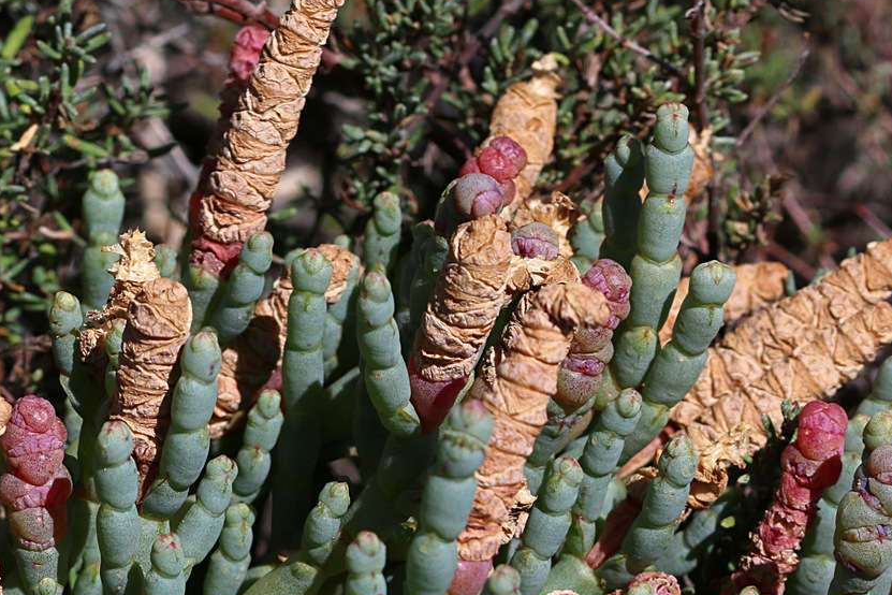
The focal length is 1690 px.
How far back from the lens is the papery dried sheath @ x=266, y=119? Depth: 20.6 cm.
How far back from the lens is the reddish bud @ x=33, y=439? Depth: 18.8 cm.
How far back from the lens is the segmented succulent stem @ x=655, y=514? Depth: 20.0 cm.
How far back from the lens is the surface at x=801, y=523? Depth: 20.5 cm.
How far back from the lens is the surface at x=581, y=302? Depth: 18.0 cm.
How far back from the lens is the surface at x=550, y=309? Depth: 18.1 cm.
